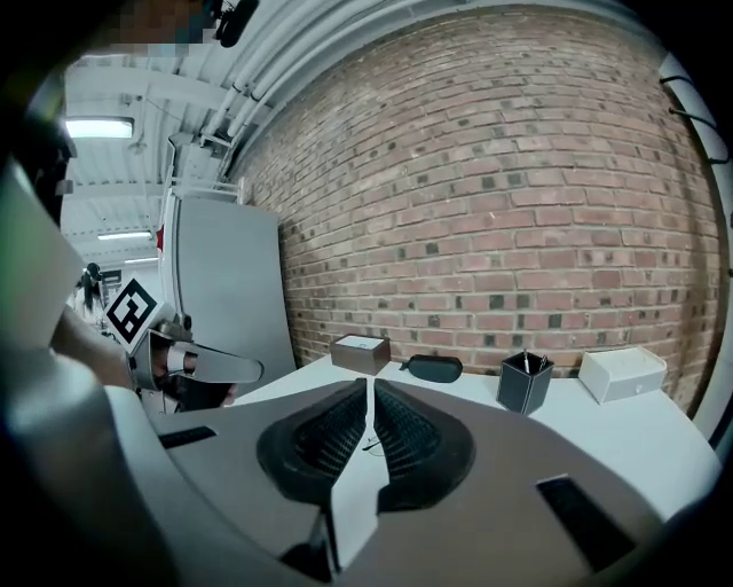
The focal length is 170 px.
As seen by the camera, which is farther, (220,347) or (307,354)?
(307,354)

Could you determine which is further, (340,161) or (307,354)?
(307,354)

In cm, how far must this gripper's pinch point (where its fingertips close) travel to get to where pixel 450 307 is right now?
48.0

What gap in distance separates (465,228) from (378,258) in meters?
0.308

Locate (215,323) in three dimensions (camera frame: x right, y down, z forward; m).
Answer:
(-0.647, 0.122, 0.578)

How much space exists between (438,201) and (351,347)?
1.856 feet

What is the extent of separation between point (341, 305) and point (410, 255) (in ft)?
1.211

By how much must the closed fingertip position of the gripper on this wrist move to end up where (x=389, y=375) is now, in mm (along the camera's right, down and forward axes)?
(72, 215, 436)

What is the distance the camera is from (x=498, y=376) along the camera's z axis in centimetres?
42.9

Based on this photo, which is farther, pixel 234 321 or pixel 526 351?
pixel 234 321

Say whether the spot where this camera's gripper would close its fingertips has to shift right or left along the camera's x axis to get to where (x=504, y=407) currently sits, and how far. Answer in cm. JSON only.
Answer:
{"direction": "right", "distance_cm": 32.1}

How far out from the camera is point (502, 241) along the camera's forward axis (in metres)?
0.408

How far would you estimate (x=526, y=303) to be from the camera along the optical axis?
0.391 m

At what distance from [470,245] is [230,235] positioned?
94.3 centimetres

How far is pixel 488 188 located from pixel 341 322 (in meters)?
0.739

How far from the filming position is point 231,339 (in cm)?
63.2

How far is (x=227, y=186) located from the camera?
38.81 inches

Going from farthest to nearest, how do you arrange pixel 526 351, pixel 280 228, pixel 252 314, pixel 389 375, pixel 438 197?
pixel 280 228 → pixel 252 314 → pixel 389 375 → pixel 438 197 → pixel 526 351

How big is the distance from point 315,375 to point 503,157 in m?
0.943

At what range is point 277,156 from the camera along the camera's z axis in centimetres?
91.2

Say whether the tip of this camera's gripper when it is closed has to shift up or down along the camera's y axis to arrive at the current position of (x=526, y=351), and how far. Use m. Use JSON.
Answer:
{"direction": "down", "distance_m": 0.085}

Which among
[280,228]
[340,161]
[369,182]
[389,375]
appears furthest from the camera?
[280,228]

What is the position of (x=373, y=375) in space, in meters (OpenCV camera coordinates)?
(0.012, 0.271, 0.551)

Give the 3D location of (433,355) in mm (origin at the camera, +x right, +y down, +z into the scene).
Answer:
(217, 211, 558)

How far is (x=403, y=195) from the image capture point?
539mm

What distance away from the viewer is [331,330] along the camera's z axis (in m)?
0.809

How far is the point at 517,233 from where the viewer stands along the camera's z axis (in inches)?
15.01
